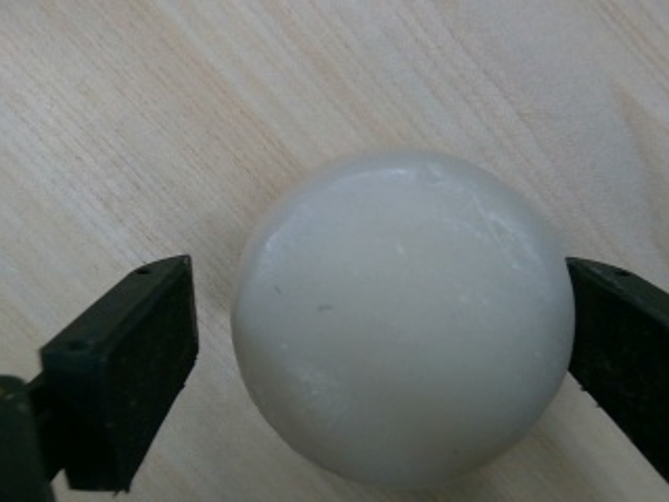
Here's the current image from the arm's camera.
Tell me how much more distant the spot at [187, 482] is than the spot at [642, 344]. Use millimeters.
Just about 51 mm.
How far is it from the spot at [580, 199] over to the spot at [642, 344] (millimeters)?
They're about 52 mm apart.
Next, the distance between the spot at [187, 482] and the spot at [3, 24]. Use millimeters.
It comes to 127 mm.
